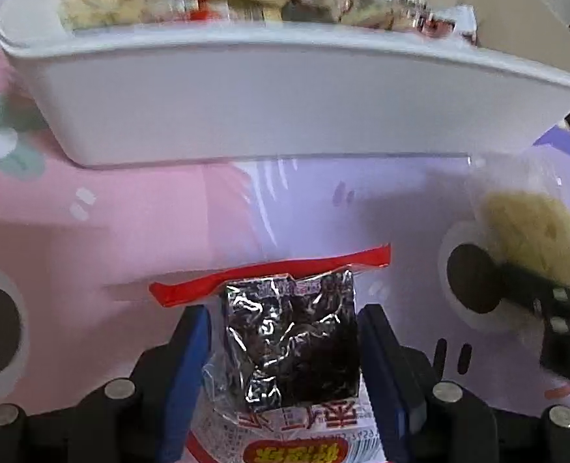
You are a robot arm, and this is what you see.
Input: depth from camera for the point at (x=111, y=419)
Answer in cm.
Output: 6.6 cm
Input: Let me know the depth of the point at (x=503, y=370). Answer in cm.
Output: 17.9 cm
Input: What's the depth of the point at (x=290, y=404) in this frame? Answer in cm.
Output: 10.7 cm
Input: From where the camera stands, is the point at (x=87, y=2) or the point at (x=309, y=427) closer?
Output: the point at (x=309, y=427)
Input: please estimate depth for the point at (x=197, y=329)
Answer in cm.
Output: 10.0 cm
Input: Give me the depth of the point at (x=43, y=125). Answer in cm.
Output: 18.8 cm
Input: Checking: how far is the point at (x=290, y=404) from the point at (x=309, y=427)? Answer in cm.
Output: 1.1 cm
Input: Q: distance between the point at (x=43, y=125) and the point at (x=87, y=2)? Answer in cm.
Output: 7.2 cm
